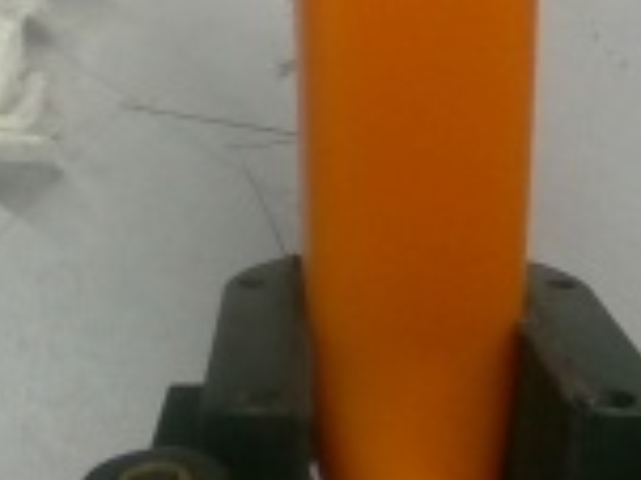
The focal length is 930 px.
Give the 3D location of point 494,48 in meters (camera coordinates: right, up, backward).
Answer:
(0.016, 0.017, -0.085)

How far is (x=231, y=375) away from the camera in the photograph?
82 millimetres

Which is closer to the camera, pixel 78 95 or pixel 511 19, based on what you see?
pixel 511 19

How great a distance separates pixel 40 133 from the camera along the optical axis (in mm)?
202

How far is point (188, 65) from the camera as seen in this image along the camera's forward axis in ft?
0.682

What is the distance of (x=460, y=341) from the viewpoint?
0.295ft

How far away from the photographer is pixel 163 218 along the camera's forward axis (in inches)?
7.49

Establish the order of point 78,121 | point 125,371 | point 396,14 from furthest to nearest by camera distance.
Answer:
point 78,121, point 125,371, point 396,14

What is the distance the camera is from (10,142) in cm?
20.2

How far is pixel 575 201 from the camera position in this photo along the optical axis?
7.36 inches

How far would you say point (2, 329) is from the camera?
0.596 ft

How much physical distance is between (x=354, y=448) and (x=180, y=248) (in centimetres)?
10.2

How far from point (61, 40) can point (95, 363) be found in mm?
80

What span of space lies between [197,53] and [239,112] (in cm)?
2.0

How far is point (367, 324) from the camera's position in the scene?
90mm

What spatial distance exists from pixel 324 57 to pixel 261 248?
0.100 m

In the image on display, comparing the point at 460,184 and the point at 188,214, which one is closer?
the point at 460,184

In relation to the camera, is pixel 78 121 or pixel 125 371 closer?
pixel 125 371

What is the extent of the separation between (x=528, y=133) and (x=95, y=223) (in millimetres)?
122

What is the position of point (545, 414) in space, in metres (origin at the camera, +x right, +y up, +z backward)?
(0.020, -0.016, -0.082)

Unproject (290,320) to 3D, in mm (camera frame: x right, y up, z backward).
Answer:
(-3, -8, -94)

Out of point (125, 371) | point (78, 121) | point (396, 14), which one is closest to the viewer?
point (396, 14)
